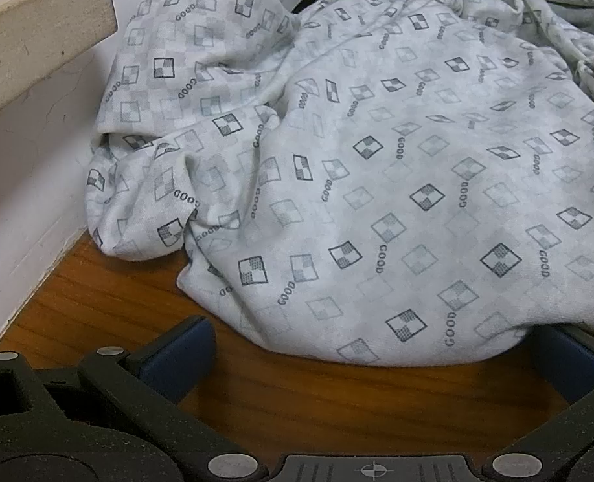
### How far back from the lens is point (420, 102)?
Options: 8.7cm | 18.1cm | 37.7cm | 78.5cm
18.1cm

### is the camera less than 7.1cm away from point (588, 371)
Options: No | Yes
No

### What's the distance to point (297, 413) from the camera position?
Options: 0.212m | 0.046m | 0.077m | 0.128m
0.128m

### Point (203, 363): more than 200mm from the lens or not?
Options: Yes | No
No

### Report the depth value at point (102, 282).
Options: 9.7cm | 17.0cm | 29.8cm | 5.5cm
17.0cm

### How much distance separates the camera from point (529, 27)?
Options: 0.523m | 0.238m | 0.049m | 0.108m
0.238m

